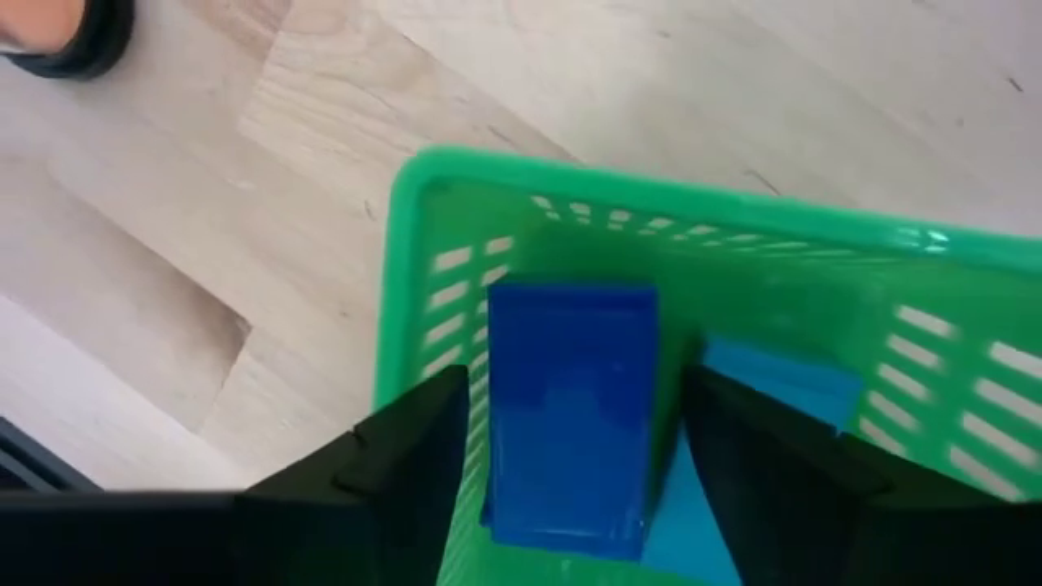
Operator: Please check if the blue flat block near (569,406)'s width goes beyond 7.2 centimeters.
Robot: no
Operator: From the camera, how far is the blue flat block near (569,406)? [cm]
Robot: 10.9 centimeters
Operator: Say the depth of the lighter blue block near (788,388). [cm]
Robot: 11.9 centimeters
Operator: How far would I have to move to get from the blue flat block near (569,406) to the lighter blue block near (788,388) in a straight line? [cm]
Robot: 5.2 centimeters
